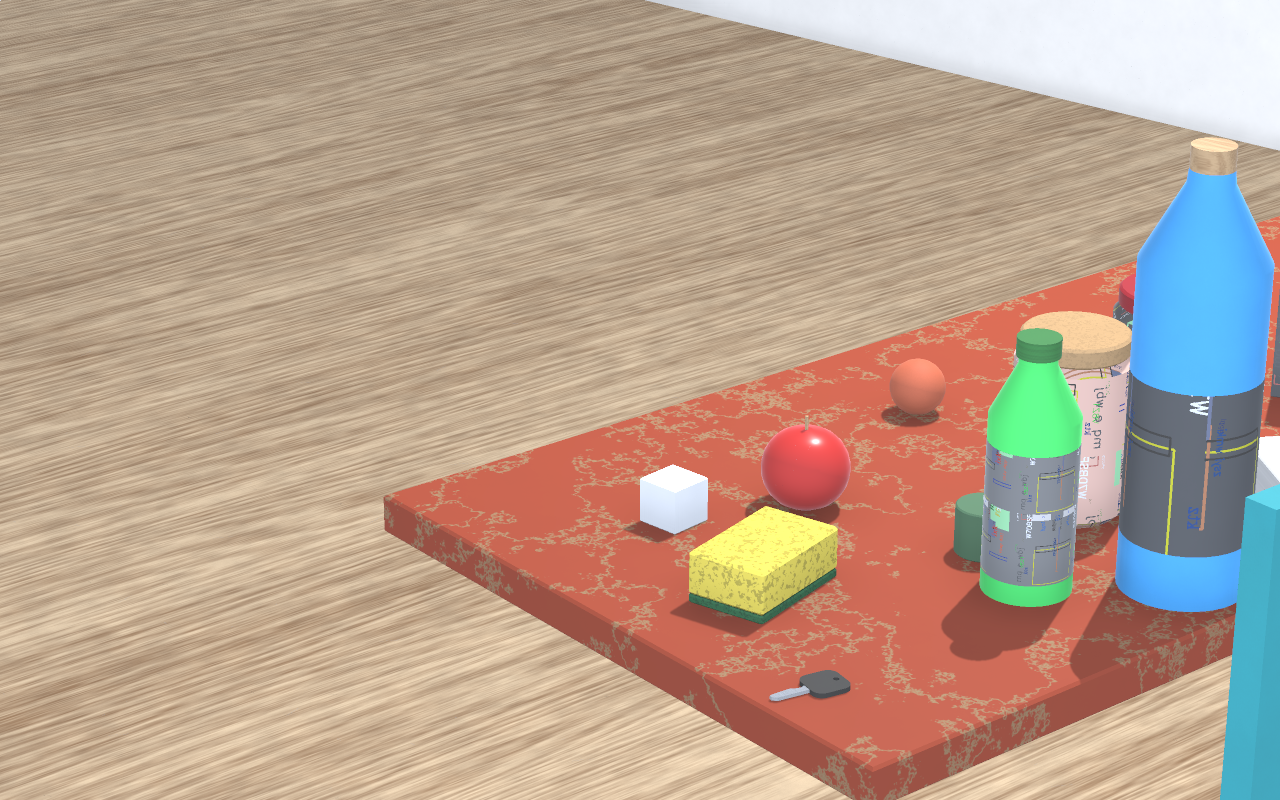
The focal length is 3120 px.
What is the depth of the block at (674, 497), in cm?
229.4
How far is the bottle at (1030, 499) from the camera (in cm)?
212.1
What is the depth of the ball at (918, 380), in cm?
238.3
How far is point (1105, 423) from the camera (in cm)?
216.4
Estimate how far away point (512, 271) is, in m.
5.17
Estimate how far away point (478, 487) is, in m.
2.26
